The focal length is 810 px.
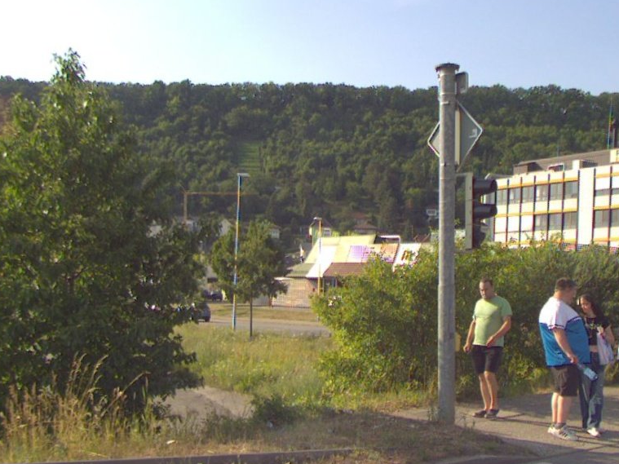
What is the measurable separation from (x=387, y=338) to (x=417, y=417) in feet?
9.33

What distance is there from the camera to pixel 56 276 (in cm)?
1081

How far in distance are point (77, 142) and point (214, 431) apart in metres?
3.77

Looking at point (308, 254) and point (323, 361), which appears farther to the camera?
point (308, 254)

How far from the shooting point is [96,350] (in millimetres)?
9310

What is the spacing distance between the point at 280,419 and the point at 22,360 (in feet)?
10.3

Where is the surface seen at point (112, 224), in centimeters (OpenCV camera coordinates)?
(-221, -7, 907)

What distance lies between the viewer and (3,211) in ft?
31.7

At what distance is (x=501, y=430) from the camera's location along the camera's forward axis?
8.80 metres

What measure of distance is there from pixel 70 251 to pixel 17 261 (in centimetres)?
74

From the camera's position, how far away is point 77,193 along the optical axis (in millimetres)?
9545

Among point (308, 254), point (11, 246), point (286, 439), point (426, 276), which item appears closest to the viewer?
point (286, 439)

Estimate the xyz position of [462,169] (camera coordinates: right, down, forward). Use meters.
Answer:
(1.75, -0.68, 9.42)

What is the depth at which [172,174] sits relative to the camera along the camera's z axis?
10089mm

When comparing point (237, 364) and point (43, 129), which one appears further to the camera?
point (237, 364)

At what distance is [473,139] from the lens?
30.8 ft

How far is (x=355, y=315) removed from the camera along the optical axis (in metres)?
12.1

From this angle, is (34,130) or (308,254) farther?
(308,254)

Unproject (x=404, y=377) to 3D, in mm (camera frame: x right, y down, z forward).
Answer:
(1460, 2148, 12287)

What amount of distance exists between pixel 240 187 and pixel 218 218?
3040 centimetres

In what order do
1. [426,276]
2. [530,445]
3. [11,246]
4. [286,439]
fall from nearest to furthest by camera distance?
[286,439] < [530,445] < [11,246] < [426,276]

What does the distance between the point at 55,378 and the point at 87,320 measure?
0.71 m

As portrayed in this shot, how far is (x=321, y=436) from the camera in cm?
763
